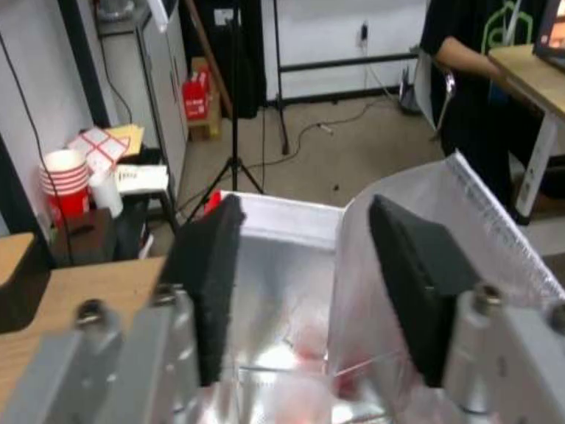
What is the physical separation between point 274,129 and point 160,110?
0.92 meters

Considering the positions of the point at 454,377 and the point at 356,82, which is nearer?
the point at 454,377

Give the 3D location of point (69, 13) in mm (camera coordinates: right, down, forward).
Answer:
(-646, -452, 1057)

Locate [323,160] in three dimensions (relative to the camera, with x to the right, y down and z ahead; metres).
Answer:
(0.249, -0.238, 2.203)

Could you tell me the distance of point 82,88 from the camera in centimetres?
116.7

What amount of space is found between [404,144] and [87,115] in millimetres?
1819

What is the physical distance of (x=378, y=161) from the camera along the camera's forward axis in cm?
217.9

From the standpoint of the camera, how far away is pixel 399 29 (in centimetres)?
243.9

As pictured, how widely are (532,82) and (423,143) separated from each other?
126.7 centimetres

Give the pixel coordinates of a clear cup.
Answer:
(297,405)

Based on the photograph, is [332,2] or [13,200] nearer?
[13,200]

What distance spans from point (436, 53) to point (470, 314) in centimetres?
158.9

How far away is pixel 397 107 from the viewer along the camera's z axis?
261.3 cm

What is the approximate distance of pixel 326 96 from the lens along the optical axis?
2.67 meters

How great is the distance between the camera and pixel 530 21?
1.30 metres

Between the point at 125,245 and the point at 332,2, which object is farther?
the point at 332,2

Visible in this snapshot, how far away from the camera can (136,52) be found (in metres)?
1.49

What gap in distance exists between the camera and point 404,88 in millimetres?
2631
